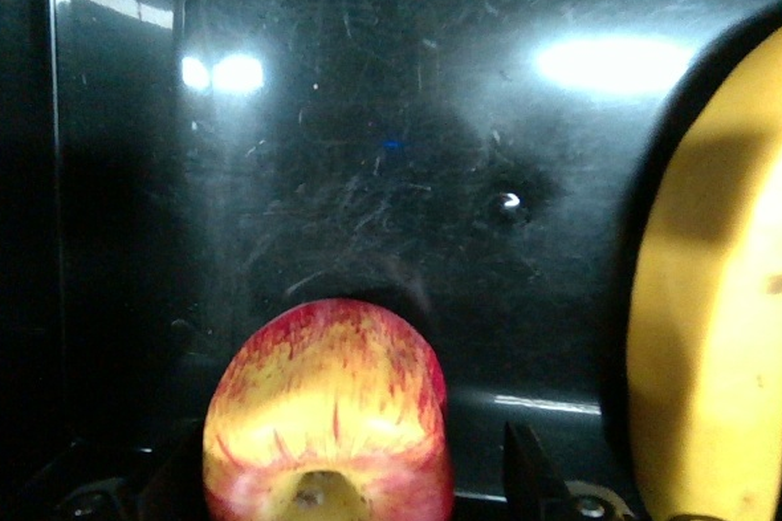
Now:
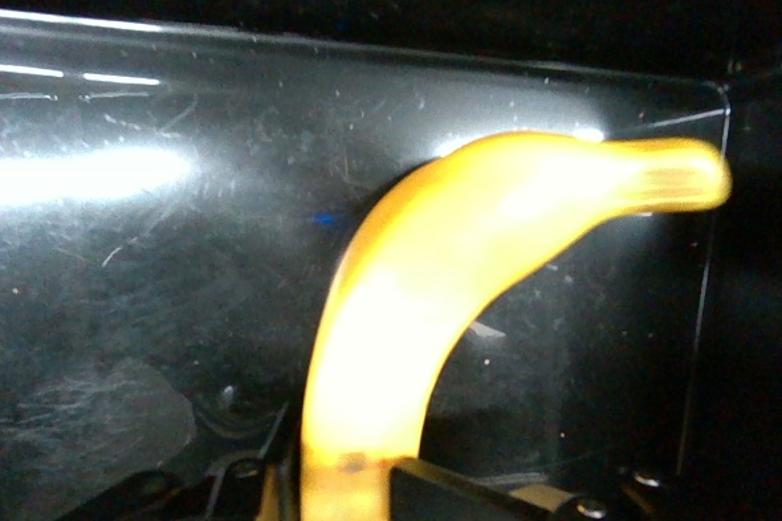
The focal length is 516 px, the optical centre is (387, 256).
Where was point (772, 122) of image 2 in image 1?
out of view
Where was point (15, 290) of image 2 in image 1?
[315, 86]
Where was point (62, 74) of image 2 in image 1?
out of view
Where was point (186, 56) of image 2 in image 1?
out of view
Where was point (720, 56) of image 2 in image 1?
out of view
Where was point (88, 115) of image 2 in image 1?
out of view
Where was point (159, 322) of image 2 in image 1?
[444, 127]
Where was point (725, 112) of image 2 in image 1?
out of view
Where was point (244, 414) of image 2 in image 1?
[512, 224]
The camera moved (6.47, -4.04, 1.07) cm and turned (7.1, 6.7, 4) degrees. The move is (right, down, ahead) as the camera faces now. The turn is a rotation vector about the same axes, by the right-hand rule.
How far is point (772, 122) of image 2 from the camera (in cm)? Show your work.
Same point in image 1: out of view, so can't triangulate
Estimated depth ≈ 14.8 cm
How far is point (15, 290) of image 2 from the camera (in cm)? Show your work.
Same point in image 1: (315, 86)
Lens distortion: small
Without the rotation = (315, 86) rotated by (-7.1, -6.7, -4) degrees = (246, 159)
Disparity in x = 246 - 15 = 231 px
Pixels from centre = 246 - 387 = -141 px
Depth = (focal length * move right - pixels from centre * move ahead) / disparity = (516 * 6.47 - (-141) * 1.07) / 231 = (3338.52 - (-150.87)) / 231 = 3489.39 / 231 = 15.1 cm
